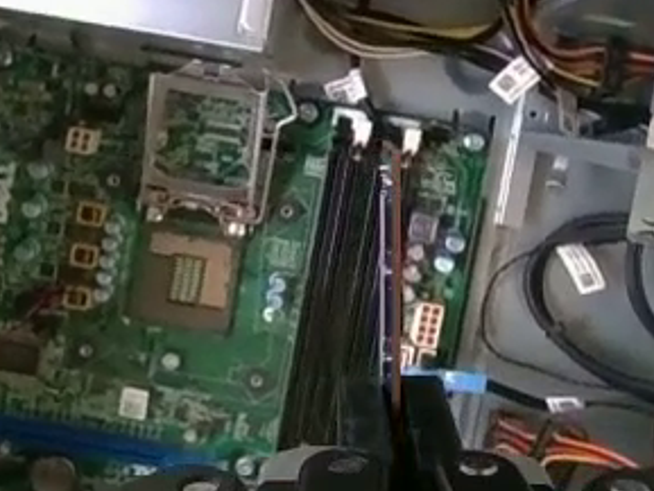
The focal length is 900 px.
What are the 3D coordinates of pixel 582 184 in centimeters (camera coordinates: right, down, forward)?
(11.4, -2.8, 39.8)

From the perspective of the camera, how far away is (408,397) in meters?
0.158

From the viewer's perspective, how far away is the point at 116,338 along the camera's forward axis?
1.294ft

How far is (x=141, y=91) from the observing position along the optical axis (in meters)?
0.379

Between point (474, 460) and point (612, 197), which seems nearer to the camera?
point (474, 460)

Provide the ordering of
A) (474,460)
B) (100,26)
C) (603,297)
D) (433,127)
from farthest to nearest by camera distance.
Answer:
(603,297)
(433,127)
(100,26)
(474,460)

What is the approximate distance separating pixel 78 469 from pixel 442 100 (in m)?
0.227

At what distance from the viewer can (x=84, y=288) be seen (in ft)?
1.260

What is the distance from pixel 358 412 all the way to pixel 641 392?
276 mm

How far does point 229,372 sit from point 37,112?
13.9 centimetres

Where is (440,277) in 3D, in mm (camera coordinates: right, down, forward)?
(49, 13, 391)

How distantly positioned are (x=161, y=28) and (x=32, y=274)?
0.190m

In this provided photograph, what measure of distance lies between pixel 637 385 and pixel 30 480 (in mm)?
266

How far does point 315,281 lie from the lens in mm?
385

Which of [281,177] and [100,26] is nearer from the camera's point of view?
[100,26]

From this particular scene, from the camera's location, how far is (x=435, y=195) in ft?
1.264

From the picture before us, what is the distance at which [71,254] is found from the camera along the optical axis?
1.272 ft

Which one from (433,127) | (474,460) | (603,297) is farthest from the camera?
(603,297)

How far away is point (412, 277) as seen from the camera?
37.9cm

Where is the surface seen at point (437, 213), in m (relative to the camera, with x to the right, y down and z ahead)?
(0.048, -0.014, 0.386)

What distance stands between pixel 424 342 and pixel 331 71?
123 millimetres

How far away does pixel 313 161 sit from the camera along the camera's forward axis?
0.383m

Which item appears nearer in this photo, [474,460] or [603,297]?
[474,460]
